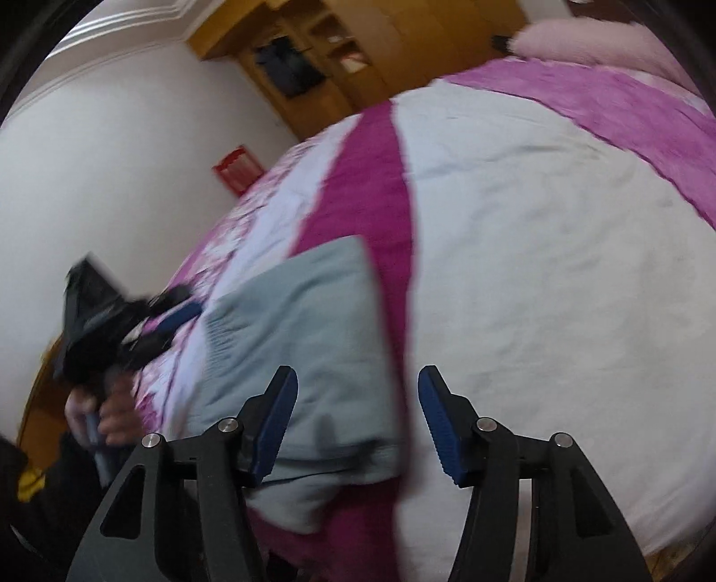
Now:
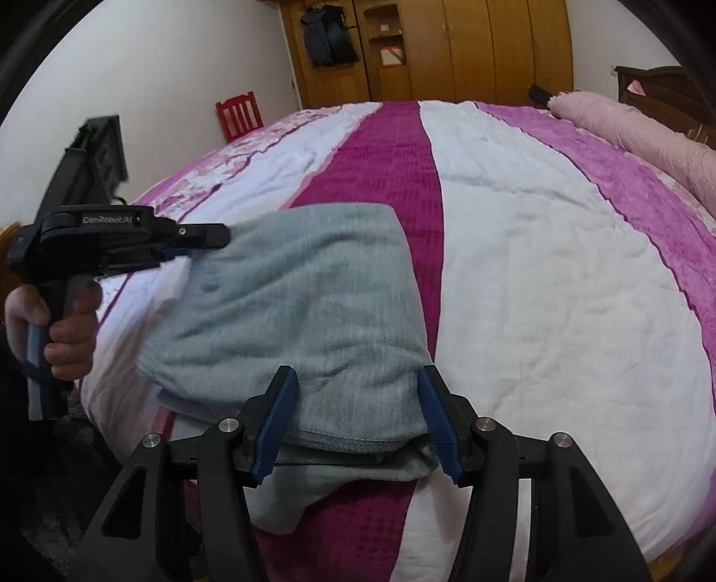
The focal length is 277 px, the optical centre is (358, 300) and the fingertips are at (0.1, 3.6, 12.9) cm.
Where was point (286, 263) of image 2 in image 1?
[272, 321]
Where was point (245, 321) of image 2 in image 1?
[252, 376]
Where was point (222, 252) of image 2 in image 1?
[227, 323]
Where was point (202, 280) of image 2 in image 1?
[223, 349]
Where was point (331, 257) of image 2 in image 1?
[302, 306]
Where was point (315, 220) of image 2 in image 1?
[290, 274]
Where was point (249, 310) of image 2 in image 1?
[252, 368]
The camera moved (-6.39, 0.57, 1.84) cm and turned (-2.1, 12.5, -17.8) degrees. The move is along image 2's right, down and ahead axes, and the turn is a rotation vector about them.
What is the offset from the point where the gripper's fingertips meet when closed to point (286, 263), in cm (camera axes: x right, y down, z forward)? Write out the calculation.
Match in image 1: (272, 321)
Lens distortion: small
Corrected for the turn = (272, 321) rotated by (2.1, -12.5, 17.8) degrees = (200, 273)
Parallax in x = 200 − 286 = -86 px
Pixels from centre = 200 − 358 = -158 px
Depth = (focal length × move right − pixels from centre × move ahead) / parallax = (277 × (-6.39) − (-158) × 1.84) / (-86) = (-1770.03 − (-290.72)) / (-86) = -1479.31 / (-86) = 17.2 cm
Right of the camera ≈ -4.6 cm
Down from the camera ≈ -2.4 cm
From the fingertips = (right, down, depth) − fingertips = (-4.6, -2.4, 17.2) − (0.1, 3.6, 12.9) = (-4.7, -6.0, 4.3) cm
Between the fingers? no
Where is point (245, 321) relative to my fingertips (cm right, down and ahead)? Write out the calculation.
Match in image 1: (252, 376)
Lens distortion: too large to triangulate
Depth ≈ 14.6 cm
Right of the camera ≈ -6.4 cm
Down from the camera ≈ 1.2 cm
From the fingertips = (right, down, depth) − fingertips = (-6.4, 1.2, 14.6) − (0.1, 3.6, 12.9) = (-6.5, -2.4, 1.7) cm
Between the fingers? no
